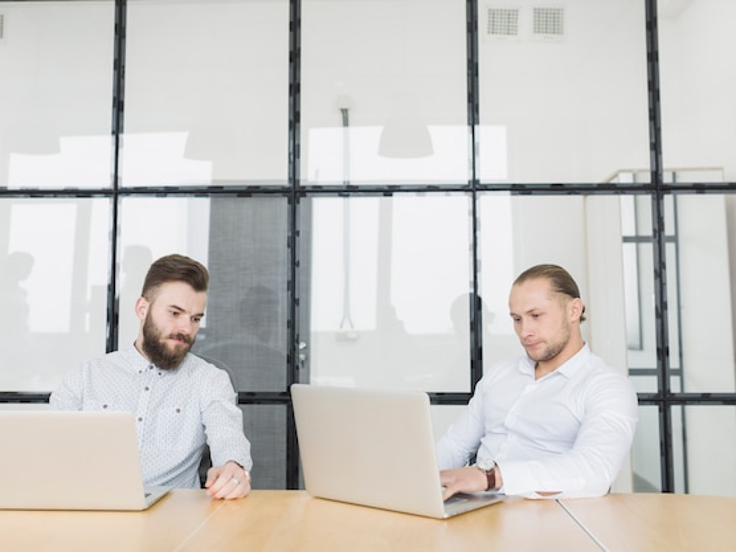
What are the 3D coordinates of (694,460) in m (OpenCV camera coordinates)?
(1.30, 0.73, 3.07)

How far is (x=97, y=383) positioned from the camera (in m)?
2.48

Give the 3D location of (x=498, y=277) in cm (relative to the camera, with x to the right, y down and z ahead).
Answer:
(53, 1, 311)

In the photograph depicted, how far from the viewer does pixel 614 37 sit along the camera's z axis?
319 centimetres

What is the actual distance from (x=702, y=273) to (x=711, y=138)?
0.56 metres

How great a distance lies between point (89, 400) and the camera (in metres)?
2.46

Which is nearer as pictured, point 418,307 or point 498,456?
point 498,456

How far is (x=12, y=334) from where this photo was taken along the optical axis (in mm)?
3139

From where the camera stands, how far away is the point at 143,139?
3.20m

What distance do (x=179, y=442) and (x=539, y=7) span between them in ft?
7.41

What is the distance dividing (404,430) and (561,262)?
170 centimetres

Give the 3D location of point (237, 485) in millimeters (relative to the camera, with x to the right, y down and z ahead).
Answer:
(-313, 502, 1823)

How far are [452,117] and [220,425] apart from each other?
5.31ft

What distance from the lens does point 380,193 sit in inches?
125

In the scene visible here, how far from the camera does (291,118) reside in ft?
10.4

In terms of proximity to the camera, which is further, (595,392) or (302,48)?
(302,48)

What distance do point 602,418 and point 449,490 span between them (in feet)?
1.99

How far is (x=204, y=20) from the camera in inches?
127

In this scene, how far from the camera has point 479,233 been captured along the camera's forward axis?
10.3 ft

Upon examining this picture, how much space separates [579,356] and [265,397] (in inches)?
52.1

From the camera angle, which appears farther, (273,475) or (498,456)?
(273,475)
